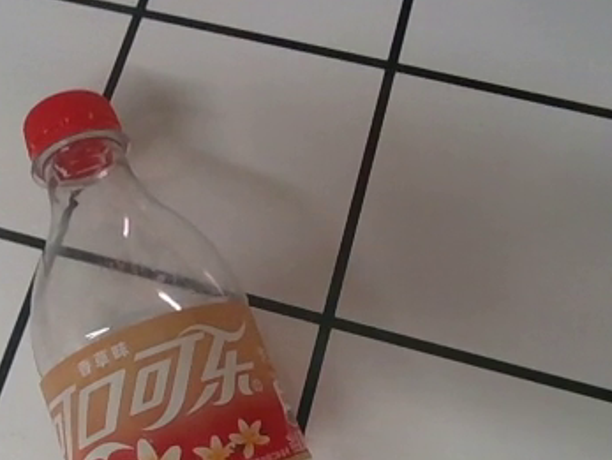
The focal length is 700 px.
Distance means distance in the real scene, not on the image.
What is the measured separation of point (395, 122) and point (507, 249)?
5.9cm

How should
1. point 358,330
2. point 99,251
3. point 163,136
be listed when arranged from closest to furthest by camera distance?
point 99,251 < point 358,330 < point 163,136

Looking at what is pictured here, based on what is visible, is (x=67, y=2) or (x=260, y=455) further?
(x=67, y=2)

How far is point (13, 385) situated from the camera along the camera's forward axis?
0.720ft

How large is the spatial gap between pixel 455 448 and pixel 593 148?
0.383ft

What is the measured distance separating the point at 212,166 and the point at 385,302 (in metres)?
0.077

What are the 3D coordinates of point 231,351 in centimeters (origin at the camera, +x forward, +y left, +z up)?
(17.4, 1.9, -3.1)

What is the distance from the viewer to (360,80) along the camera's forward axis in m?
0.264

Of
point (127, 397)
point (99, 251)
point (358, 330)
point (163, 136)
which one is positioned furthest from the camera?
point (163, 136)

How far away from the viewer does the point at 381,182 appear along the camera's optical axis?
0.250m

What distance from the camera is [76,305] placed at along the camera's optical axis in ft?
0.651

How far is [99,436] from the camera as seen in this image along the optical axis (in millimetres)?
162

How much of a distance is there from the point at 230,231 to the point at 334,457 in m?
0.083

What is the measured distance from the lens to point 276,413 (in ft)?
0.570

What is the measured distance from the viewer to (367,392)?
225 mm

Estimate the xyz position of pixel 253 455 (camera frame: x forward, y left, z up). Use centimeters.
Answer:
(16.3, 1.3, -5.4)

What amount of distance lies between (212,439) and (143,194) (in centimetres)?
9.7

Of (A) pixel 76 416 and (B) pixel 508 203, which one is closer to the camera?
(A) pixel 76 416

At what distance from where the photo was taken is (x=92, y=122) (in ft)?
0.687

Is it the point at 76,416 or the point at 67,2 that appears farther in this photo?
the point at 67,2

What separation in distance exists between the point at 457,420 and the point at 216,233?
0.100 metres

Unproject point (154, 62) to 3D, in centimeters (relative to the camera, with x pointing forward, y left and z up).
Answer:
(26.3, 5.8, 6.4)

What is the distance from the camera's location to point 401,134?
0.843ft
